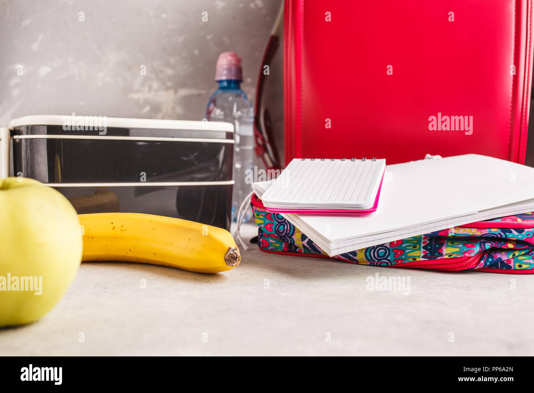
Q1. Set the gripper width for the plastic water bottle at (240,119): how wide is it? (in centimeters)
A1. Just about 4.9 centimeters.

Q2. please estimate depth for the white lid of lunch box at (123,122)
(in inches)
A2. Approximately 19.5 inches.

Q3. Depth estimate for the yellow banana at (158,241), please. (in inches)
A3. It's 17.6 inches away.

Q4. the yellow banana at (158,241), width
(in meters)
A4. Around 0.036 meters across.

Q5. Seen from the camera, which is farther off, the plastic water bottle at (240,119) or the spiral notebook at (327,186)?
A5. The farther one is the plastic water bottle.

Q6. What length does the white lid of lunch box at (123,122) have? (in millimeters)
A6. 183 millimeters or so.

